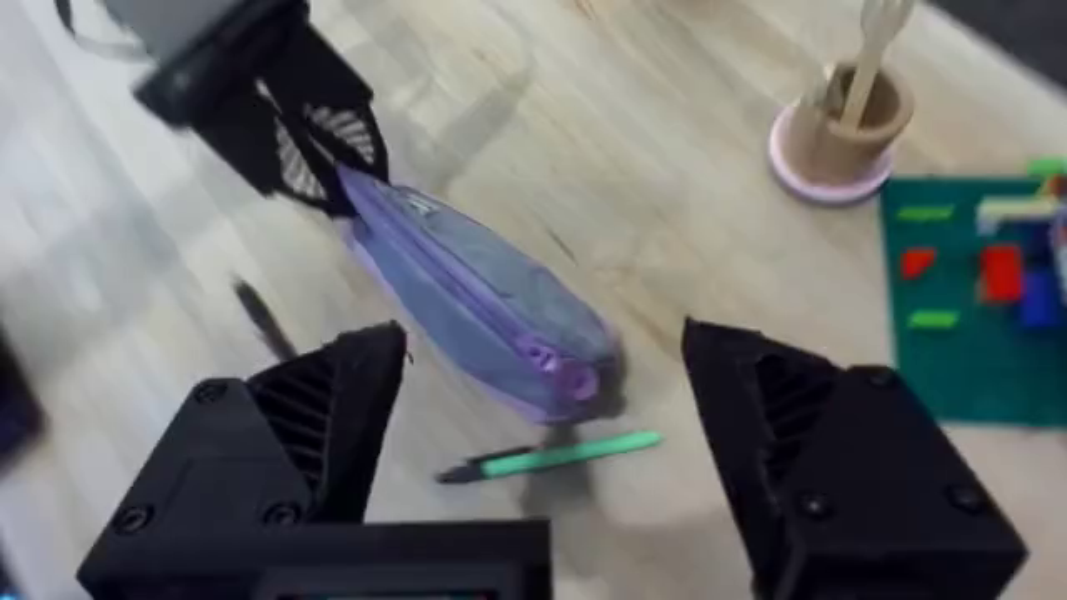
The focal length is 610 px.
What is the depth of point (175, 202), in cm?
49.8
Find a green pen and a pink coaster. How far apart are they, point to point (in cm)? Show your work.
Green pen: at (524, 459), depth ≈ 38.6 cm
Pink coaster: at (824, 194), depth ≈ 39.3 cm
Difference across the image ≈ 25.7 cm
Depth difference = 39.3 - 38.6 = 0.7 cm
Total distance = sqrt(difference across the image^2 + depth difference^2) = sqrt(25.7^2 + 0.7^2) = 25.7 cm
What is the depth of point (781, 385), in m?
0.145
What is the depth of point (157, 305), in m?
0.474
